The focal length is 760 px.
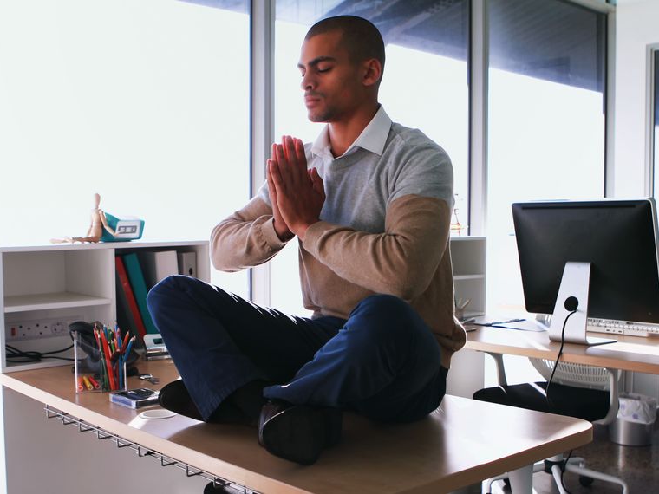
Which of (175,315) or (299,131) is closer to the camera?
(175,315)

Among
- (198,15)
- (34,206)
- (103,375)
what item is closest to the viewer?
(103,375)

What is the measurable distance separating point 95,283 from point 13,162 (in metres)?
0.82

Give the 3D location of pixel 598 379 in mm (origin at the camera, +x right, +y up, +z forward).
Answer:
(1283, -631, 3652)

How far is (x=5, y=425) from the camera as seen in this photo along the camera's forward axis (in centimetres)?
218

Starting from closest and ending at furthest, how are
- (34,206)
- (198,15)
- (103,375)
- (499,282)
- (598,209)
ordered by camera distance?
1. (103,375)
2. (598,209)
3. (34,206)
4. (198,15)
5. (499,282)

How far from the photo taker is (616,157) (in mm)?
5924

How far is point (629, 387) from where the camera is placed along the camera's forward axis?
475 centimetres

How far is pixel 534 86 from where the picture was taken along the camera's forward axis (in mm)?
5380

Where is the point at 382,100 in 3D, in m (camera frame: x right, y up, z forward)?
(0.31, 0.85, 4.43)

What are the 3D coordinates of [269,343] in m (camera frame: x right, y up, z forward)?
(-0.13, -0.20, 1.57)

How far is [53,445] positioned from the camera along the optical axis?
2.29 m

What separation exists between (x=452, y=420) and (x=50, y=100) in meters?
2.29

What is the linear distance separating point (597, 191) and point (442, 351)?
482 centimetres

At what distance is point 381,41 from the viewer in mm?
1778

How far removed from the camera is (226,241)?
179 centimetres

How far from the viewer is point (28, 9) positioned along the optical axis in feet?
9.99

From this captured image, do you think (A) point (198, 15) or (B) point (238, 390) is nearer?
(B) point (238, 390)

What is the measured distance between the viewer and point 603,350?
2.53 meters

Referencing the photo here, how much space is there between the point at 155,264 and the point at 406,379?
4.70 ft

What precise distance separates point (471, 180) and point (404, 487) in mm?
4069

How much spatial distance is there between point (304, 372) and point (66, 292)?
1.59 m

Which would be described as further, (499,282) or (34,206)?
(499,282)
